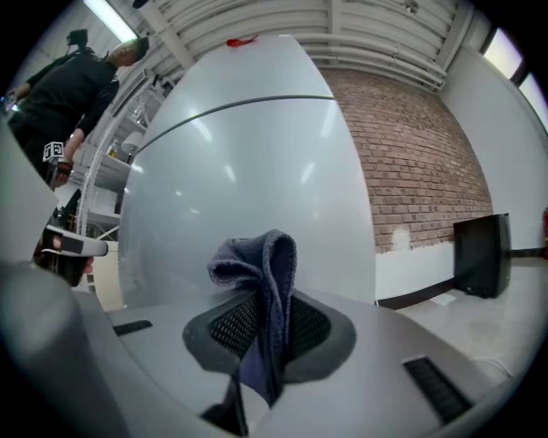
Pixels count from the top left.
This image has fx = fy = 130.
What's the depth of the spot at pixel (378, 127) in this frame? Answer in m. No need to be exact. 0.74 m
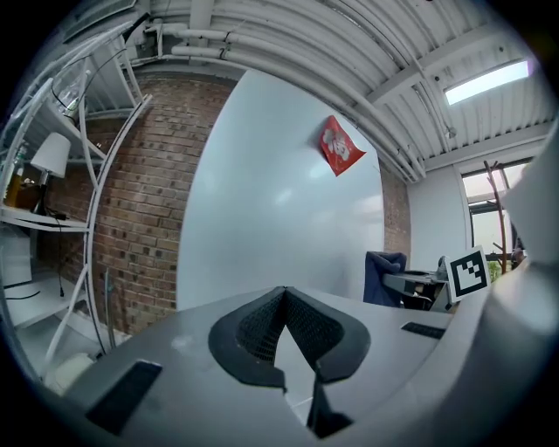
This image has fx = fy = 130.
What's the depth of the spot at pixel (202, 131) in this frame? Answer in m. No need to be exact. 0.72 m
